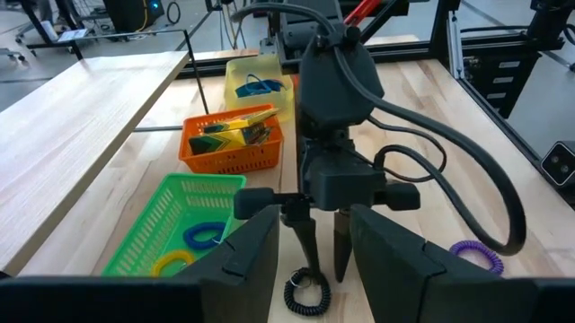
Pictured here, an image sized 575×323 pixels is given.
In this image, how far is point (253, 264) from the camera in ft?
0.21

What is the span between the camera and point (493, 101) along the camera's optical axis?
78.1 centimetres

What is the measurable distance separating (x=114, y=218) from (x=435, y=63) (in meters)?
0.73

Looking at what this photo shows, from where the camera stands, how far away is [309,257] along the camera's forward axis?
11.82 inches

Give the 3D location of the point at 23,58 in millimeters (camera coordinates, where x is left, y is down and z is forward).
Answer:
(3180, -1258, 3442)

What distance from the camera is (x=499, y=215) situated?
1.176 feet

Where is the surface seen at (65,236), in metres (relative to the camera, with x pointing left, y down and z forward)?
(0.308, 0.099, 0.394)

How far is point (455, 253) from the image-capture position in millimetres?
325

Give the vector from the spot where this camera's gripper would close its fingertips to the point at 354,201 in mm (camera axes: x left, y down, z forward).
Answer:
(-43, 12, 133)

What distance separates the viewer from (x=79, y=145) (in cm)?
29.7

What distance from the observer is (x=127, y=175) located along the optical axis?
0.48m

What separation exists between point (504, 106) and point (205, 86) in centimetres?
80.2

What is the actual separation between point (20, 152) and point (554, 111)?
8.942 feet

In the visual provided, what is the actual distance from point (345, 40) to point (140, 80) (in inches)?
12.58

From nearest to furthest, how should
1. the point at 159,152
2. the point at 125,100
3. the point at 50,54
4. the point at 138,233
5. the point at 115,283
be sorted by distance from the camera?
the point at 115,283, the point at 138,233, the point at 125,100, the point at 159,152, the point at 50,54

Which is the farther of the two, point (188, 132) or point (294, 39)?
point (188, 132)

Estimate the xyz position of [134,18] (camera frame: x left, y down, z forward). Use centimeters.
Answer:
(188.2, -176.2, 348.1)

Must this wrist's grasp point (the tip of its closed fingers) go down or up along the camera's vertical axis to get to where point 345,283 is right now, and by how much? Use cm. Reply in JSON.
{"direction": "down", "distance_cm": 11.0}

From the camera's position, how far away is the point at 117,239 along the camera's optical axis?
1.261 feet

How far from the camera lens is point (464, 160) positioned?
17.24 inches

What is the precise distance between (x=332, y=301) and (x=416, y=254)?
26.3cm

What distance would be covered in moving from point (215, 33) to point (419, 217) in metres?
3.51

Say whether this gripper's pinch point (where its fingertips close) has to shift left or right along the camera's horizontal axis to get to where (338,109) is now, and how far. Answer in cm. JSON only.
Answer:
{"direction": "right", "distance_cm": 2.6}

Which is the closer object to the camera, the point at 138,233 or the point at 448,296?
the point at 448,296

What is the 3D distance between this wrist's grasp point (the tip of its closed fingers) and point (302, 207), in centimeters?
17.6

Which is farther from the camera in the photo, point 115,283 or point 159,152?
point 159,152

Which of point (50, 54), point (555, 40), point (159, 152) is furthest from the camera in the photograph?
point (50, 54)
